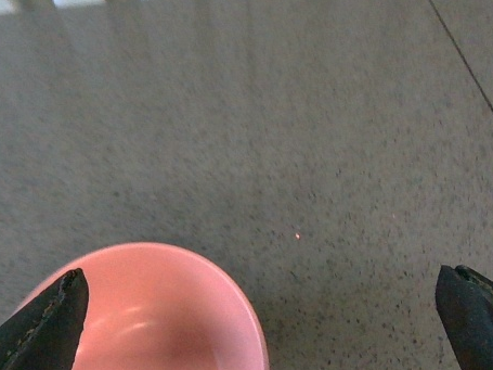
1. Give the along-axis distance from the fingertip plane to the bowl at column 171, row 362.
~0.091 meters
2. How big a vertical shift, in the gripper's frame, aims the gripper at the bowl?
0.152 meters down
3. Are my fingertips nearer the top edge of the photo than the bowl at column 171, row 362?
yes
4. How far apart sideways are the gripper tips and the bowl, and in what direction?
0.033 meters to the left
